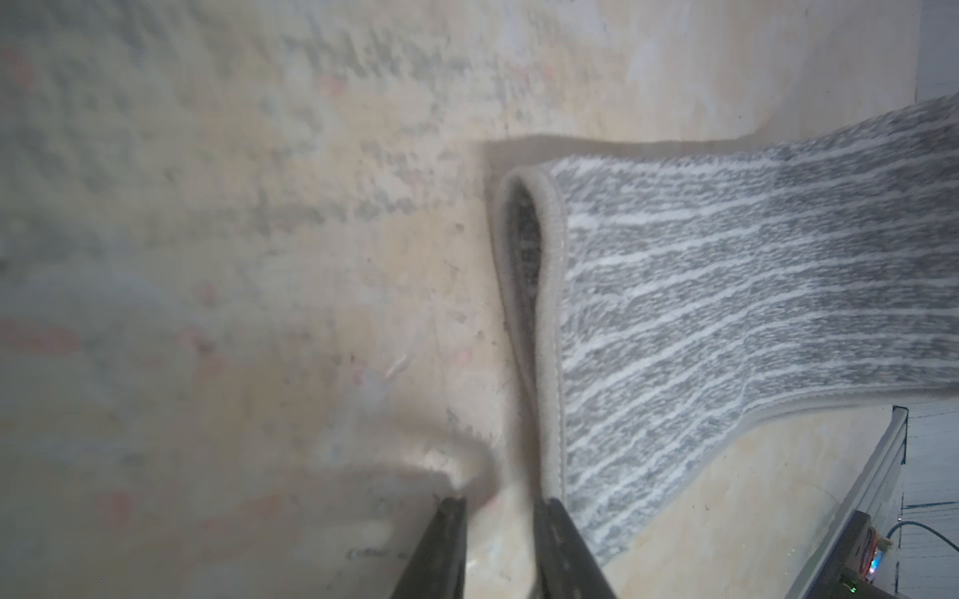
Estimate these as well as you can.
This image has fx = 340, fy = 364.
Depth aside, aligning with the cloth at (727, 311) needs a move of 10.7 centimetres to the right and 2.0 centimetres up.
The forward distance from the fingertips along the tool axis to the cloth at (727, 311) is 6.9 centimetres.
